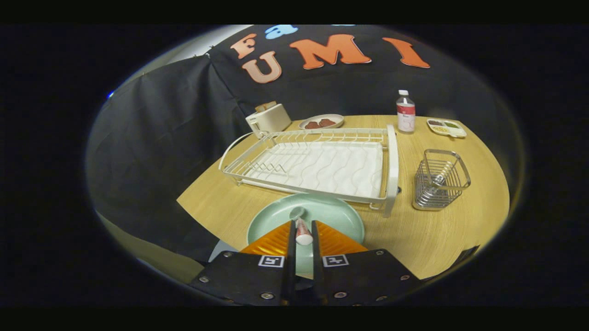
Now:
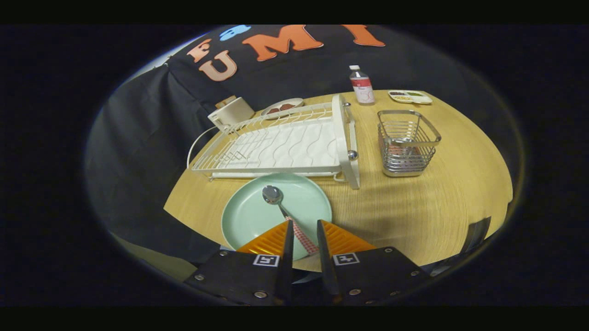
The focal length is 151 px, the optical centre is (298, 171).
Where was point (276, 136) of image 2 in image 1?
[318, 154]
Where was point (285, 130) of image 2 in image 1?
[326, 149]
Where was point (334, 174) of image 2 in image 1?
[371, 203]
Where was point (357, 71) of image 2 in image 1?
[405, 96]
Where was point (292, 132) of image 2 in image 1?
[335, 153]
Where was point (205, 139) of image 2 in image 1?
[236, 139]
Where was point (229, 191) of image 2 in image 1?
[258, 200]
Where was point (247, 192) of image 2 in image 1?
[280, 207]
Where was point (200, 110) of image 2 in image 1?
[236, 109]
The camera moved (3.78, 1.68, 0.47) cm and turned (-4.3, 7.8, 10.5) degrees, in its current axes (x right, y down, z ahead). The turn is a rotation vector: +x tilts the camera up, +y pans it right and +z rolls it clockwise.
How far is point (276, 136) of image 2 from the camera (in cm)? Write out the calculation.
Same point in image 1: (318, 154)
Lens distortion: too large to triangulate
Depth ≈ 43.5 cm
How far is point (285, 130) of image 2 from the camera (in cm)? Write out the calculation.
Same point in image 1: (326, 149)
Lens distortion: too large to triangulate
Depth ≈ 44.1 cm
